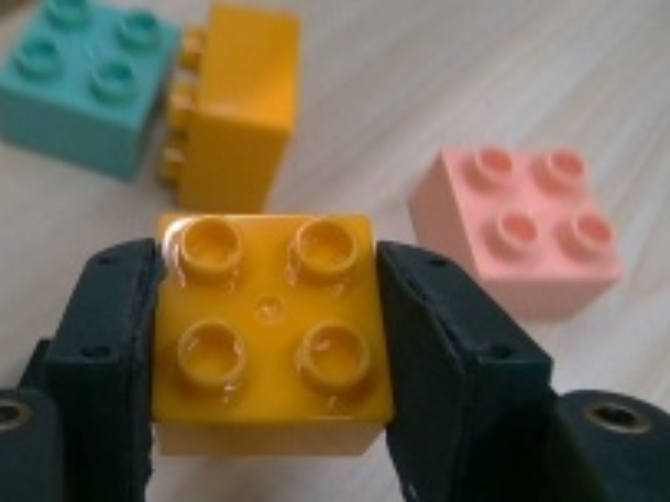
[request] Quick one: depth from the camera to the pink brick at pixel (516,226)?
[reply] I'd estimate 15.0 cm.
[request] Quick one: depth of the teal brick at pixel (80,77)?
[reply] I'd estimate 13.8 cm.
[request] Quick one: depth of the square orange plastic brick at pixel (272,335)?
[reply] I'd estimate 8.9 cm.
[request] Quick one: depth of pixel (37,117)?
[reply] I'd estimate 13.8 cm.
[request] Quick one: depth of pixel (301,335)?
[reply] I'd estimate 9.0 cm.
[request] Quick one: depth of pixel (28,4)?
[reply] I'd estimate 16.9 cm.
